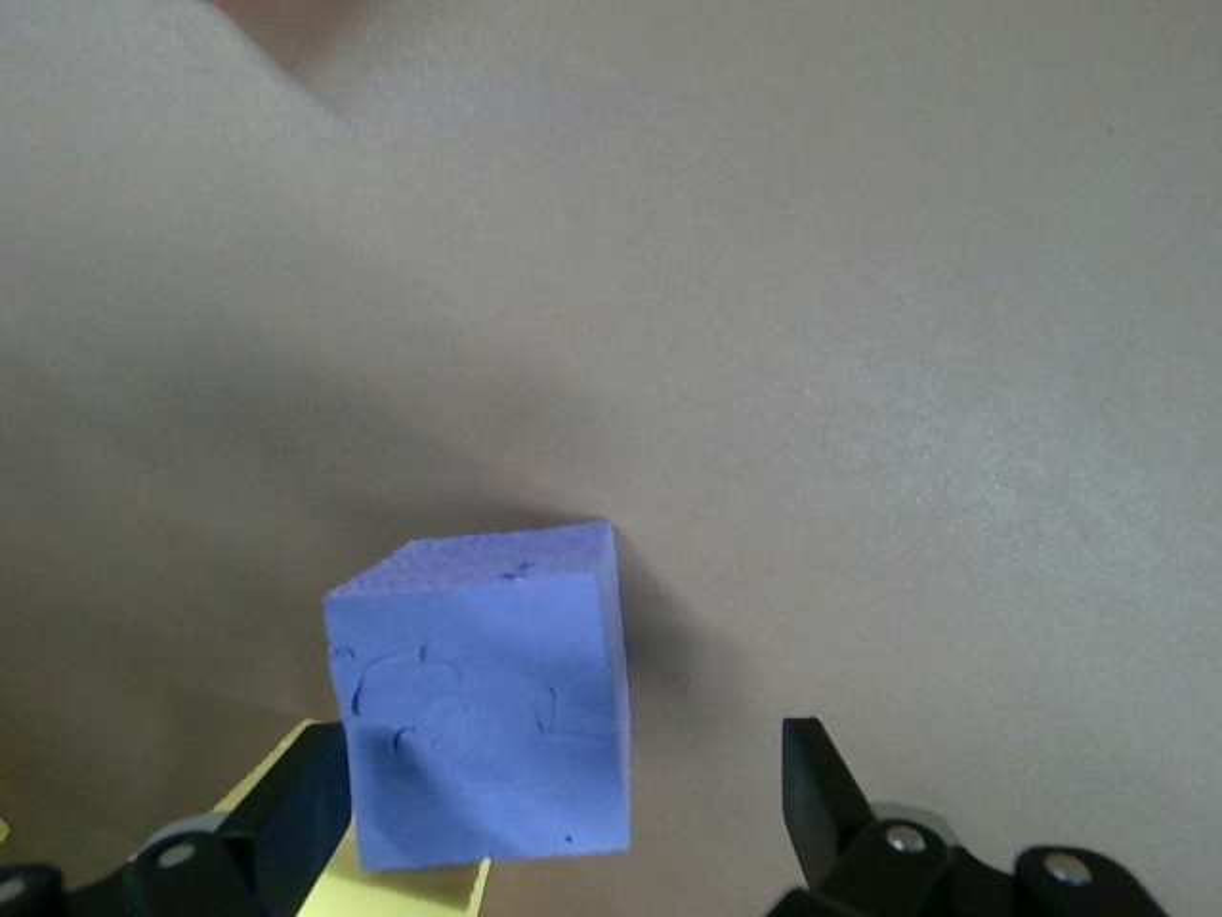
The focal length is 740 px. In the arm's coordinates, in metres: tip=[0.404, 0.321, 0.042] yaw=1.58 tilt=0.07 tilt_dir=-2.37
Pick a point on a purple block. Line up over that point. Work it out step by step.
Purple block: pixel (485, 707)
Where the gripper would land: (566, 730)
Offset right in the image ≈ -0.016 m
Offset up in the image ≈ 0.009 m
Image right, in the arm's axes = (cos(yaw), sin(yaw)) = (cos(1.58), sin(1.58)) = (-0.009, 1.000)
Image up, in the arm's axes = (-sin(yaw), cos(yaw)) = (-1.000, -0.009)
Move = offset right × image right + offset up × image up = -0.016 × (-0.009, 1.000) + 0.009 × (-1.000, -0.009) = (-0.009, -0.016) m
Target = tip + move = (0.404, 0.321) + (-0.009, -0.016) = (0.395, 0.305) m
Length of the move = √((-0.009)² + (-0.016)²) = 0.018 m
Lined up to begin with (within 0.02 m)? 0.018 < 0.02, so yes
